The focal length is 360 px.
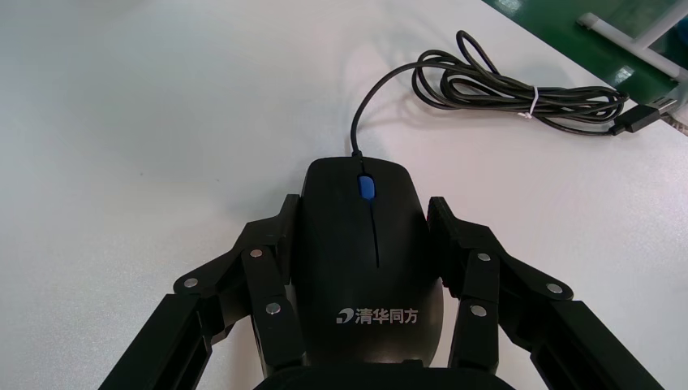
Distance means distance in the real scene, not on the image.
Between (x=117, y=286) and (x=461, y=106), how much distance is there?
0.209 metres

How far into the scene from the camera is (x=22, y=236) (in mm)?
149

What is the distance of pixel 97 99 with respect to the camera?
0.183 metres

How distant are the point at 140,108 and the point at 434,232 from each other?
0.163 metres

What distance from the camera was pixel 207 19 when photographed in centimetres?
22.3

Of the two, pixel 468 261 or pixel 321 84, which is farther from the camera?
pixel 321 84

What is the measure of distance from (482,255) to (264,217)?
0.104m

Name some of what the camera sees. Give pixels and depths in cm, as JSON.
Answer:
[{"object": "black mouse", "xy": [366, 260], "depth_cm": 12.7}]

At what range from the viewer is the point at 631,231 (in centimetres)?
21.9

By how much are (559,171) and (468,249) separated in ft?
0.498

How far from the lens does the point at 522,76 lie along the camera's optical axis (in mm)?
262

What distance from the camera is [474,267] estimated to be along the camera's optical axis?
0.107m

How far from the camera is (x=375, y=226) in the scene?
0.136m

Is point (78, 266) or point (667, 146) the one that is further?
point (667, 146)

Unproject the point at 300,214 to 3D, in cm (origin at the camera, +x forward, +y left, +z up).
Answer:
(14.6, 1.9, -0.7)

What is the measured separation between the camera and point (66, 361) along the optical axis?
133 mm

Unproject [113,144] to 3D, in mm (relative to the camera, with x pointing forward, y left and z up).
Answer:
(175, 116, 27)

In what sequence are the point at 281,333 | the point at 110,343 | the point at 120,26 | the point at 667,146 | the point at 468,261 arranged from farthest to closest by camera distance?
the point at 667,146, the point at 120,26, the point at 110,343, the point at 468,261, the point at 281,333
